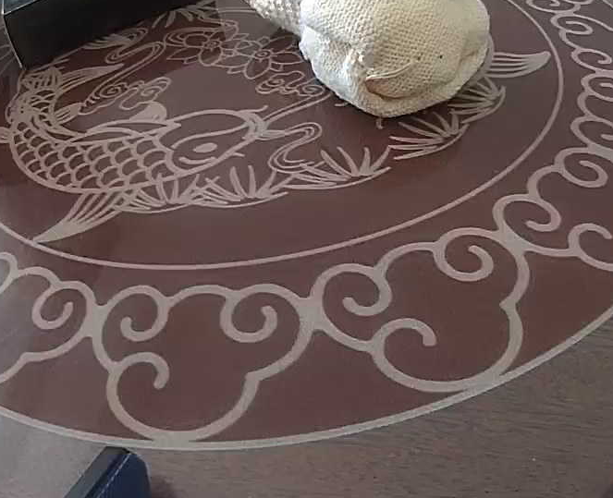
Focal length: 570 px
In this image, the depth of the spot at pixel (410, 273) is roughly 14.3cm.
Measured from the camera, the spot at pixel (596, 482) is 10.2cm away.
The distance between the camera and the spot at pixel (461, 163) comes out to 16.8cm.
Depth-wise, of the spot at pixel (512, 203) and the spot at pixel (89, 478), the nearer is the spot at pixel (89, 478).
